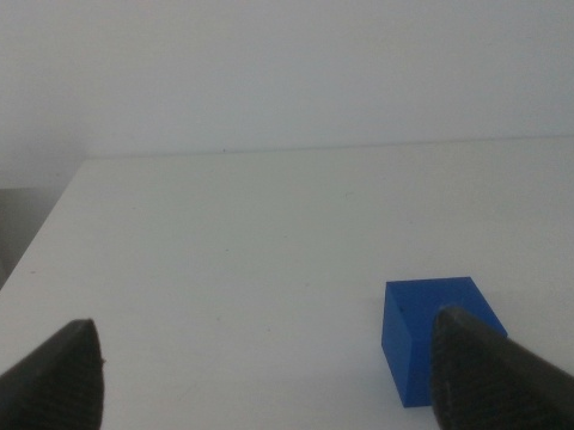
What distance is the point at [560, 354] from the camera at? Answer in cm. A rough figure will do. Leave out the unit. 34
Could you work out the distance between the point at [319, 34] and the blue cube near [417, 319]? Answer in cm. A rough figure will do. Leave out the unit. 38
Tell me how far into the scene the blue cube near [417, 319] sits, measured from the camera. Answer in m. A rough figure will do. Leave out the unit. 0.29
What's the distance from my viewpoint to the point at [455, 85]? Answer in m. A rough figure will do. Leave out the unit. 0.61
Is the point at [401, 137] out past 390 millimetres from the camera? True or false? True
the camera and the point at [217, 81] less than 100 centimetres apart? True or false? True
